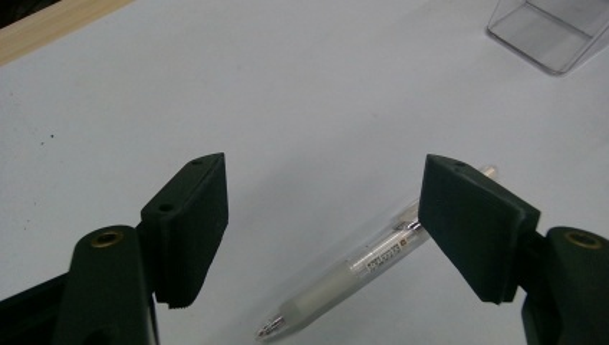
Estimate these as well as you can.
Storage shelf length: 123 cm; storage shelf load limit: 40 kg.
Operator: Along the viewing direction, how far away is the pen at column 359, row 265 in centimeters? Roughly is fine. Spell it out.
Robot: fifteen centimetres
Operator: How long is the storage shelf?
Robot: 123 cm
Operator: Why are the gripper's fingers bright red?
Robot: The gripper's fingers aren't red; they are dark, almost black.
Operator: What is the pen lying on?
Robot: A plain white surface.
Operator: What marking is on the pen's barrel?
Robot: There is small dark printed text on the pen's barrel.
